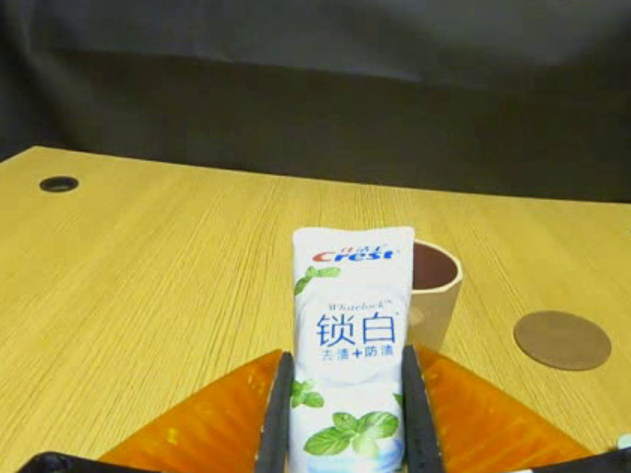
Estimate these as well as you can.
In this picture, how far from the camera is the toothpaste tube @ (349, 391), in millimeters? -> In this image, the depth of the toothpaste tube @ (349, 391) is roughly 129 millimeters.
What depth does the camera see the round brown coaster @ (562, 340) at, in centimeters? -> Measured from the camera, the round brown coaster @ (562, 340) is 34.4 centimeters away.
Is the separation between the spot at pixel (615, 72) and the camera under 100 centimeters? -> yes
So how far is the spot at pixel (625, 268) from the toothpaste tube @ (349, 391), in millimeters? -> The estimated distance from the toothpaste tube @ (349, 391) to the spot at pixel (625, 268) is 456 millimeters.
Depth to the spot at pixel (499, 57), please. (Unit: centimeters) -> Relative to the camera, the spot at pixel (499, 57) sits at a depth of 56.0 centimeters.
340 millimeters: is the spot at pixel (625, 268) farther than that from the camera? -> yes
